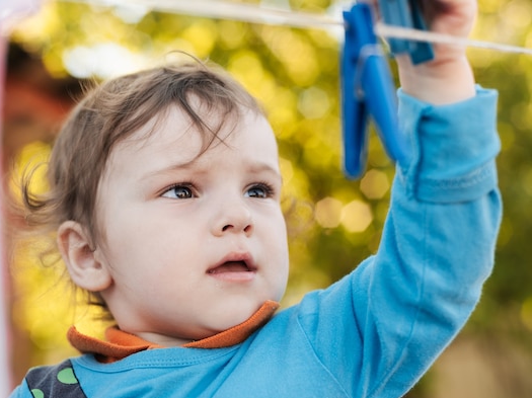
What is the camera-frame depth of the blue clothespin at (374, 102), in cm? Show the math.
Edge pixels: (356, 3), (360, 176)
Actual span across the line of sight: about 6.9 cm
Apparent span = sqrt((360 - 356)^2 + (176 - 3)^2) = 173 px
Focal length: about 1360 px
Distance from the camera = focal length * actual span / apparent span = 1360 * 6.9 / 173 = 54.2 cm
